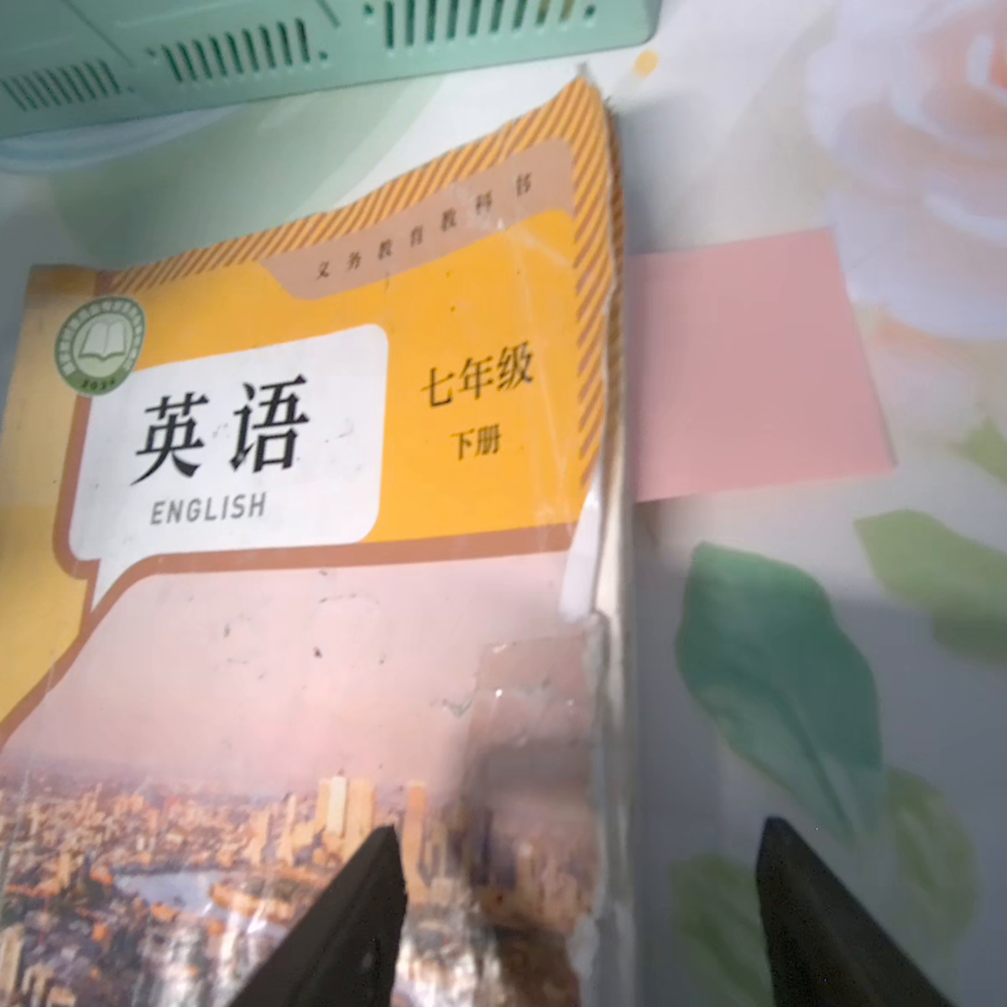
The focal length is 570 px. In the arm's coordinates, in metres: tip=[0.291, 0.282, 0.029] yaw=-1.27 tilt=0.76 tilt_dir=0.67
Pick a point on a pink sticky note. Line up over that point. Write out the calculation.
Pink sticky note: at (744, 367)
Going straight down, the gripper lands at: (576, 821)
Gap right in the picture ≈ 0.034 m
Gap up in the picture ≈ 0.083 m
Picture right, in the arm's axes = (cos(yaw), sin(yaw)) = (cos(-1.27), sin(-1.27)) = (0.296, -0.955)
Picture up, in the arm's axes = (-sin(yaw), cos(yaw)) = (0.955, 0.296)
Move = gap right * picture right + gap up * picture up = 0.034 * (0.296, -0.955) + 0.083 * (0.955, 0.296) = (0.089, -0.008) m
Target = tip + move = (0.291, 0.282) + (0.089, -0.008) = (0.380, 0.274) m
Distance to move = sqrt(0.089^2 + (-0.008)^2) = 0.089 m
Lined up already (within 0.02 m)? 0.089 >= 0.02, so no
